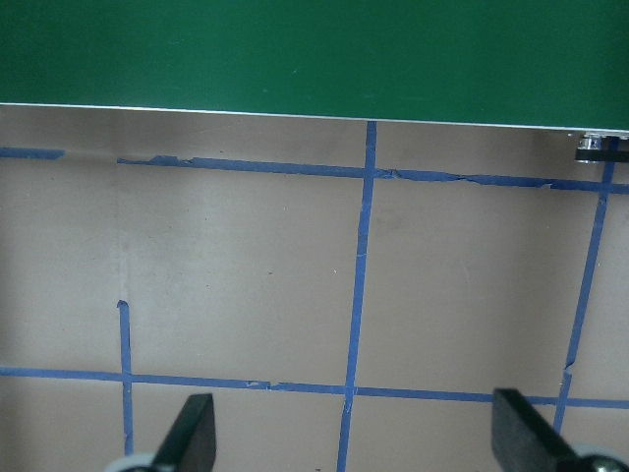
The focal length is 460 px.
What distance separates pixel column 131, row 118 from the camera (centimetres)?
44.1 cm.
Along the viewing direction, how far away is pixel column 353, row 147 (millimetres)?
447 mm.
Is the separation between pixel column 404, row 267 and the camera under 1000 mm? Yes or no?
Yes.
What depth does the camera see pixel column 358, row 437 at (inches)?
20.3 in.
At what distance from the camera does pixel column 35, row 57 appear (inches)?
14.2 in.
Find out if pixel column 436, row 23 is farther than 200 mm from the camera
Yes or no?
Yes.
